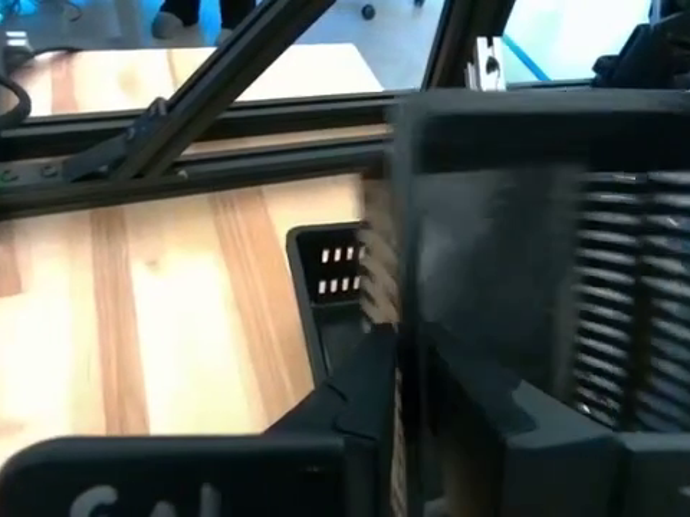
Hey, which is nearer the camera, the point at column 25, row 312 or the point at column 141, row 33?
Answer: the point at column 25, row 312
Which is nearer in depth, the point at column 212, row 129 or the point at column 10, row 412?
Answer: the point at column 10, row 412
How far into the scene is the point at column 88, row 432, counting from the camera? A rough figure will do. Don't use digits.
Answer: nine inches
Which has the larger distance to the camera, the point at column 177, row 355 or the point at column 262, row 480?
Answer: the point at column 177, row 355
